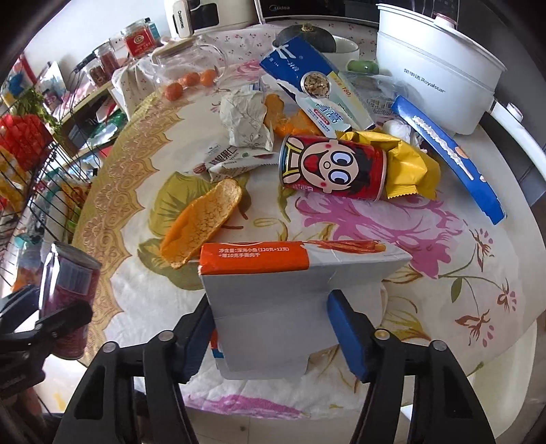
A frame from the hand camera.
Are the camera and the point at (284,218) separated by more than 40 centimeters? no
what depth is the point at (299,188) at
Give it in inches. I'd estimate 7.0 inches.
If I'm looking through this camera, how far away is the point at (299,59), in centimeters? I'd estimate 14.9 centimeters.
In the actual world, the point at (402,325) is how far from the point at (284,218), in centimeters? 13.6 centimeters
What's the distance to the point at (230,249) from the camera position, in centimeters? The camera is 9.8 centimeters from the point at (230,249).
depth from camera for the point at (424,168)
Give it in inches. About 5.0 inches from the camera.
